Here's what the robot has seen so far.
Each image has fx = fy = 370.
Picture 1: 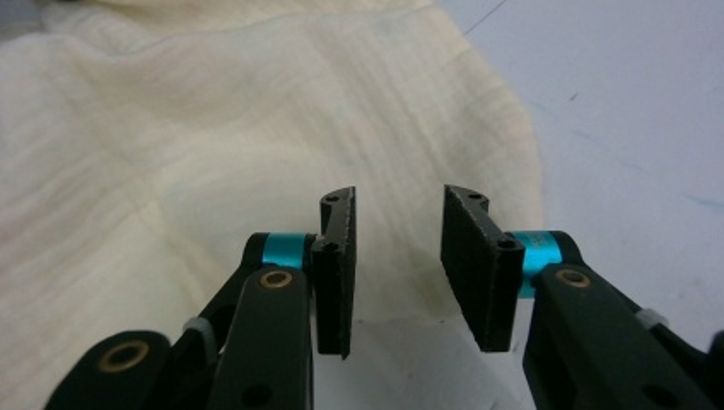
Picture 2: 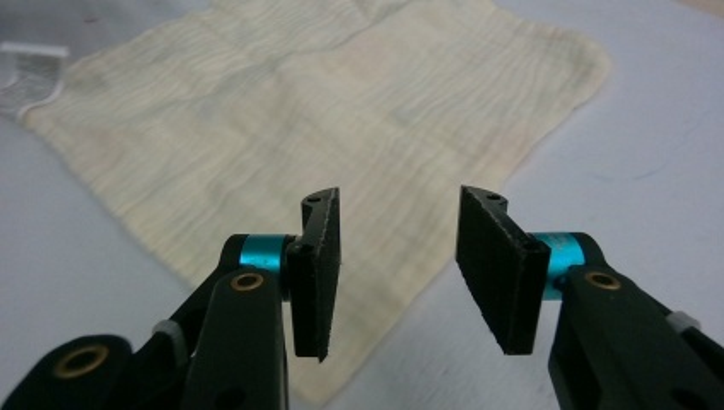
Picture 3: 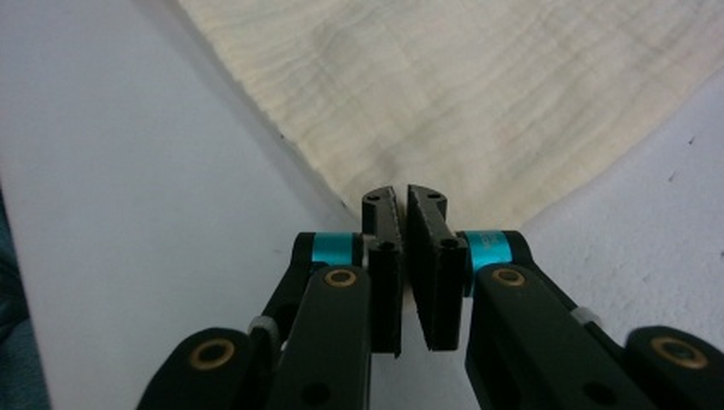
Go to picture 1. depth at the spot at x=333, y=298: 0.074 metres
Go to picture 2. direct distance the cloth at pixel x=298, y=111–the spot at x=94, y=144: 0.124 metres
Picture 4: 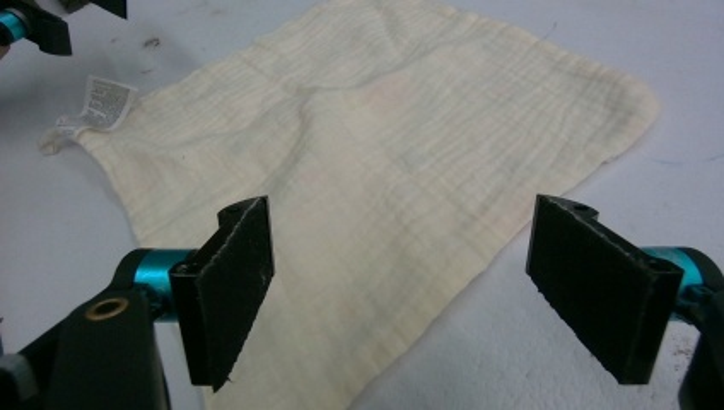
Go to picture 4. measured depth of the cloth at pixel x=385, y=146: 0.223 metres
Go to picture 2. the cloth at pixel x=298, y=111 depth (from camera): 0.234 metres
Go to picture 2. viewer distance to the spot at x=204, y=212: 0.194 metres
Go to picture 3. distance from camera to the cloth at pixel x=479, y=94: 0.145 metres
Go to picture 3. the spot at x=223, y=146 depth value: 0.141 metres
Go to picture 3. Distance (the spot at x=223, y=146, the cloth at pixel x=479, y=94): 0.101 metres
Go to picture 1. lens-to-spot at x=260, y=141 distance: 0.134 metres
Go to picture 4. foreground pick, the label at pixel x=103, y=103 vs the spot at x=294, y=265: The spot at x=294, y=265
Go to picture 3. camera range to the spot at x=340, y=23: 0.166 metres
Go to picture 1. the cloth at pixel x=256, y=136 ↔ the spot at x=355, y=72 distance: 0.045 metres
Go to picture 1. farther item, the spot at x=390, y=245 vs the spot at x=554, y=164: The spot at x=554, y=164
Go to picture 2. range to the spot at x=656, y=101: 0.232 metres
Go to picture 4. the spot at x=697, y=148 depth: 0.190 metres
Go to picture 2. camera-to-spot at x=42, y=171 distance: 0.214 metres
